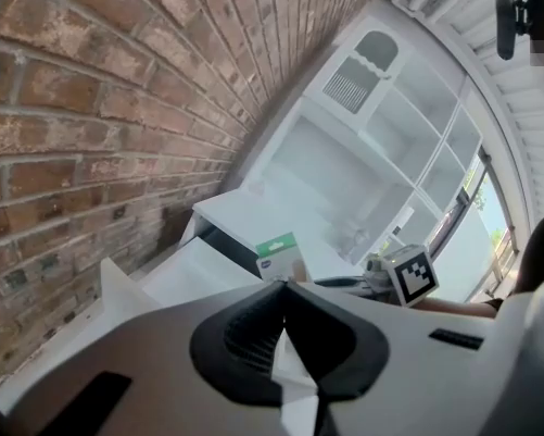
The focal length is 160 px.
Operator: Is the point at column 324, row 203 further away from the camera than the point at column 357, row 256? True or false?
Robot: true
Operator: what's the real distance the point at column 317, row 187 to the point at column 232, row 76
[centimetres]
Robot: 75.0 centimeters
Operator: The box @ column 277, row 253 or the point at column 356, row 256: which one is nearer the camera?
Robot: the box @ column 277, row 253
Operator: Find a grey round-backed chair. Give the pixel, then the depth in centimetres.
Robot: I can't spot any grey round-backed chair.
